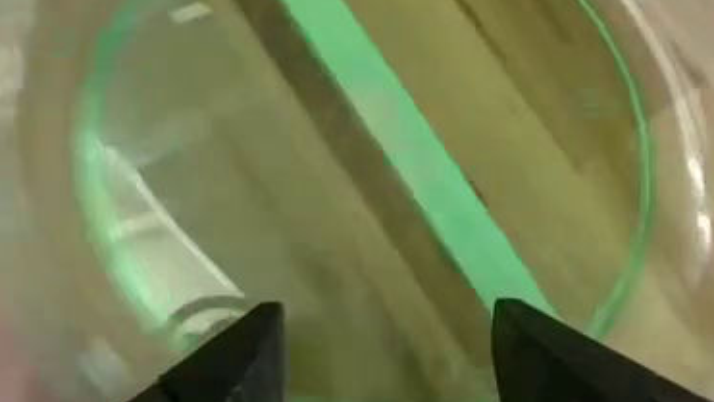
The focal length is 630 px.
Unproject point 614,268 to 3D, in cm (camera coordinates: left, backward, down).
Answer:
(-5.3, -13.0, 1.4)

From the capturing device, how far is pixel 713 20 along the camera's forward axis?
0.154 meters

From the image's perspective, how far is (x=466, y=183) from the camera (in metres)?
0.130

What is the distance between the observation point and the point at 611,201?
5.29 inches

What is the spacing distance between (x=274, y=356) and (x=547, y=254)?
0.065 m

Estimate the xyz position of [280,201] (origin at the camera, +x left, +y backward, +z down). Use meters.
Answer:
(0.015, -0.121, 0.000)

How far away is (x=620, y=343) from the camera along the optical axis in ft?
0.411

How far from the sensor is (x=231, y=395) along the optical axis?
0.069m

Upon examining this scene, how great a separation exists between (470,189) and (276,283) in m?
0.044

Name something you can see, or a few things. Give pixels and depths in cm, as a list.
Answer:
- translucent green plate [360, 162]: 12.7 cm

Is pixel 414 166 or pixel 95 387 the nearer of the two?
pixel 95 387

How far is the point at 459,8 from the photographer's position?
0.142 m

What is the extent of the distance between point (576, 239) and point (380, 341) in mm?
47

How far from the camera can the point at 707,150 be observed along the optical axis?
14.2 cm

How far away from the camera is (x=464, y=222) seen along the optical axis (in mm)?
127

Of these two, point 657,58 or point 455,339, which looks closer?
point 455,339

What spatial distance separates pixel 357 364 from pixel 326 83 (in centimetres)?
5.7
